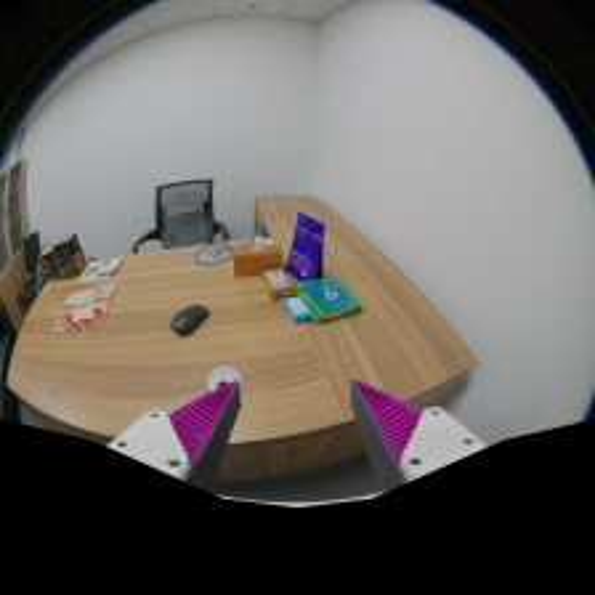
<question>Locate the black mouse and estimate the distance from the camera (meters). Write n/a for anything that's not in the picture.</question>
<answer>(189, 320), 0.508 m</answer>
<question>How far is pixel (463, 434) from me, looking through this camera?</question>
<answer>0.067 m</answer>
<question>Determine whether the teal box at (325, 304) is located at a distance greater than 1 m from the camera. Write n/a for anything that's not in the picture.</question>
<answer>no</answer>
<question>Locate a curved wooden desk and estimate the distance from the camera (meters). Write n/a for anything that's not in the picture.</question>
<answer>(240, 359), 0.473 m</answer>
